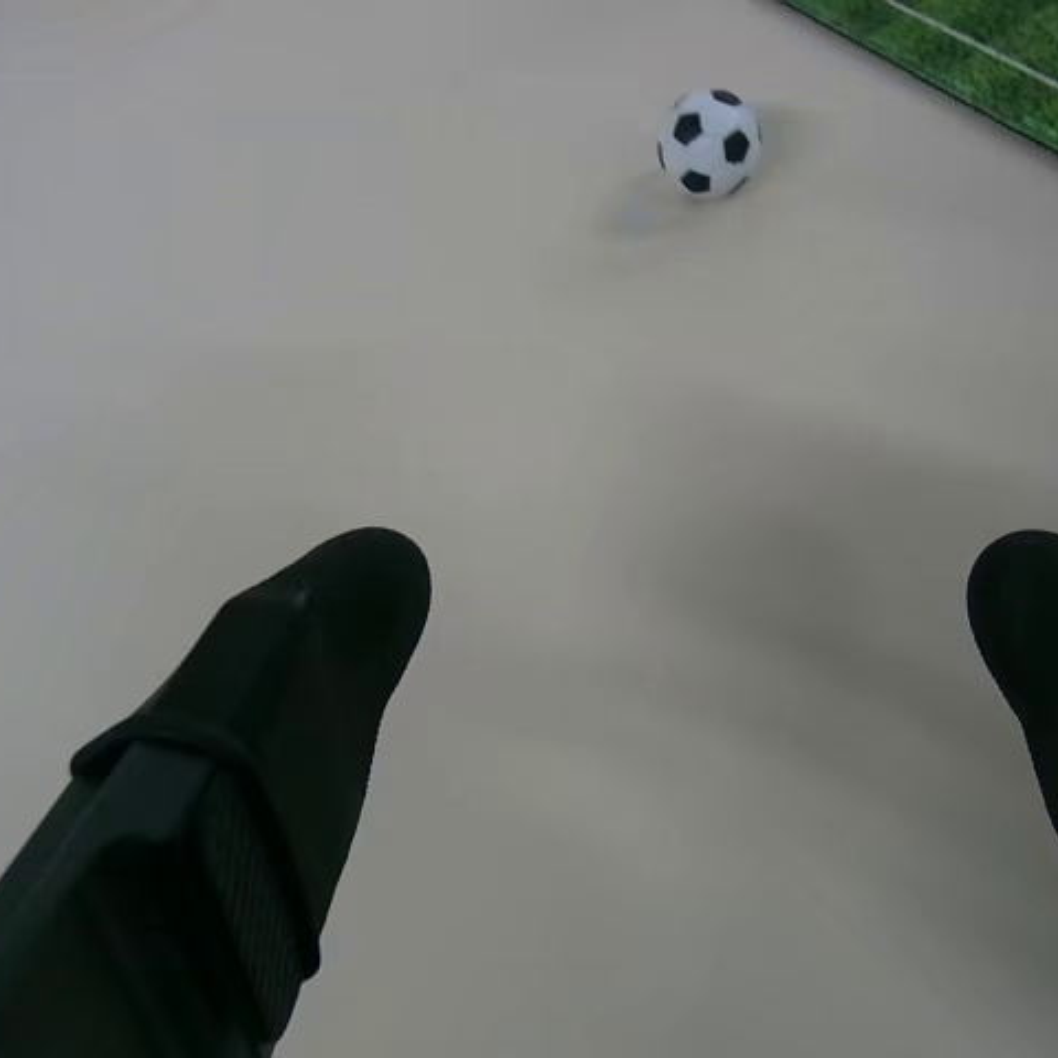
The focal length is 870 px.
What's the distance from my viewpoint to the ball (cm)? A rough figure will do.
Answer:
about 21 cm
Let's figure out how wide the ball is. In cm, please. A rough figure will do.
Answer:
about 3 cm
